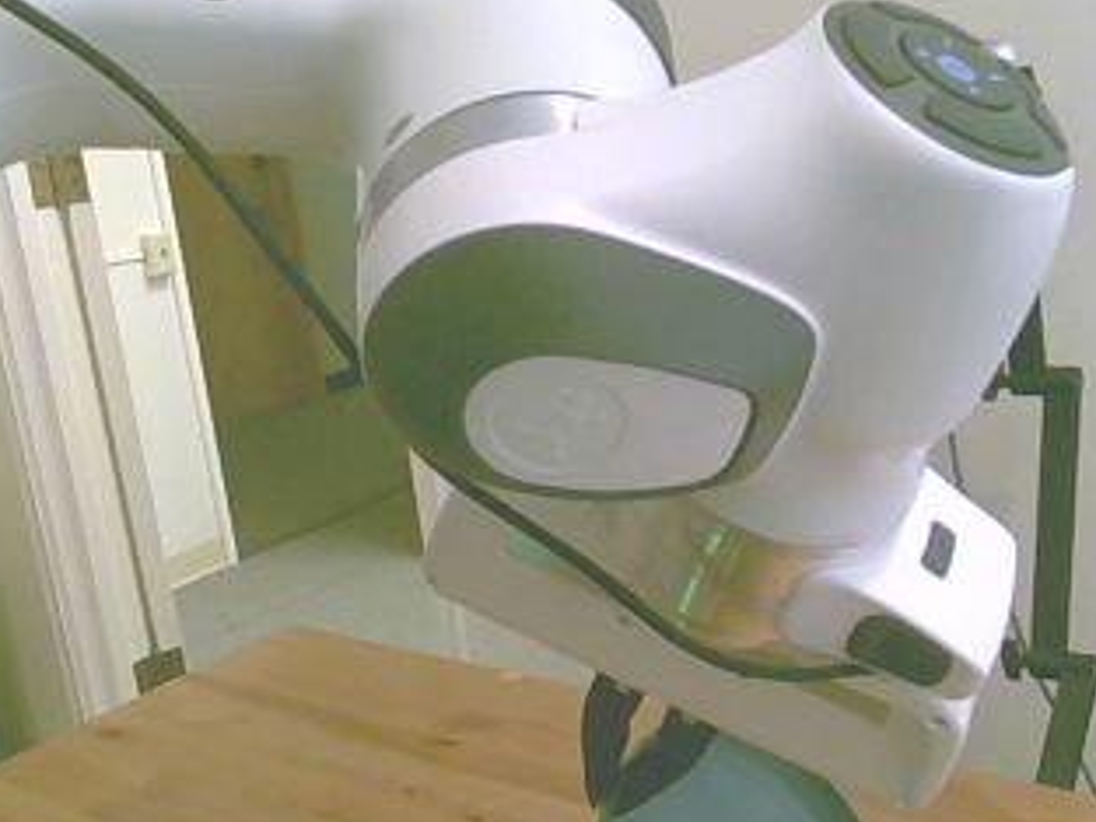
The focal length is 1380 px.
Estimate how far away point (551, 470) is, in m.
0.343
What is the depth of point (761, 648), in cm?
46.0
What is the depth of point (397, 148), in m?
0.349
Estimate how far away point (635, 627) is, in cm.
47.5
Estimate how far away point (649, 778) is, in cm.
53.9
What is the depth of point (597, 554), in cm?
46.0
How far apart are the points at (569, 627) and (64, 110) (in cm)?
23.8
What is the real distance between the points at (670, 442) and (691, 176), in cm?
6.4
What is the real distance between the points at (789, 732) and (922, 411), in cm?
16.4
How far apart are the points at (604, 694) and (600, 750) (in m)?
0.035
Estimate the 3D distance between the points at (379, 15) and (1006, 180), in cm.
17.9
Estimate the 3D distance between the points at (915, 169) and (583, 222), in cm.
7.4
